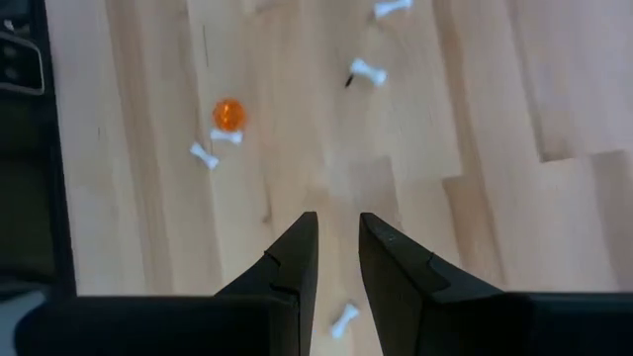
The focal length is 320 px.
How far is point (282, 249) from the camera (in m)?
0.077
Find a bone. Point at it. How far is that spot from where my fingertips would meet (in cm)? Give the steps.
Where the fingertips would meet: at (345, 231), depth: about 10.9 cm
Bone: at (361, 68), depth: about 21.6 cm
Ahead = object depth - fingertip depth = 21.6 - 10.9 = 10.7 cm
Right of the fingertips: about 2.1 cm
Down from the fingertips: about -9.1 cm
Straight-line distance = sqrt(ahead^2 + right^2 + down^2) = sqrt(10.7^2 + 2.1^2 + (-9.1)^2) = 14.2 cm
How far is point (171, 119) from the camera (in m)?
0.253
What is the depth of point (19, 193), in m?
0.277
